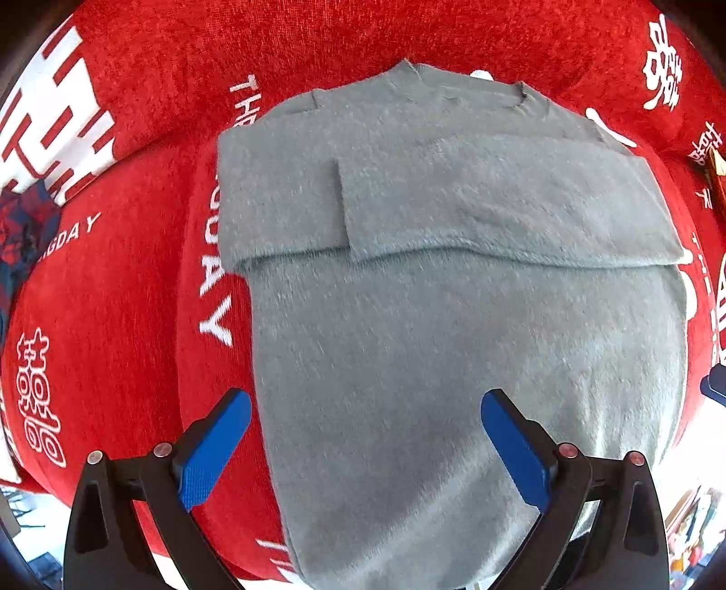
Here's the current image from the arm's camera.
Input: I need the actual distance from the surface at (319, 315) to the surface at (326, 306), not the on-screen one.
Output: I'd say 0.3 in.
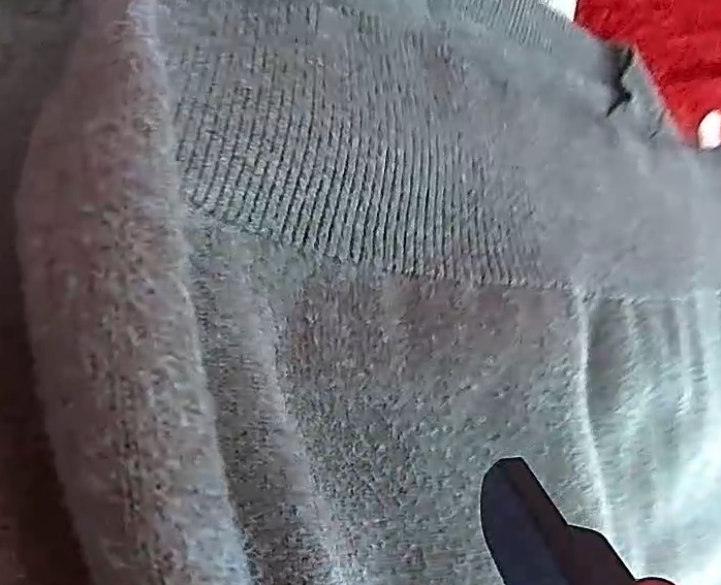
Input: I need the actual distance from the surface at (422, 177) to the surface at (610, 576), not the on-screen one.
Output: I'd say 4.1 in.
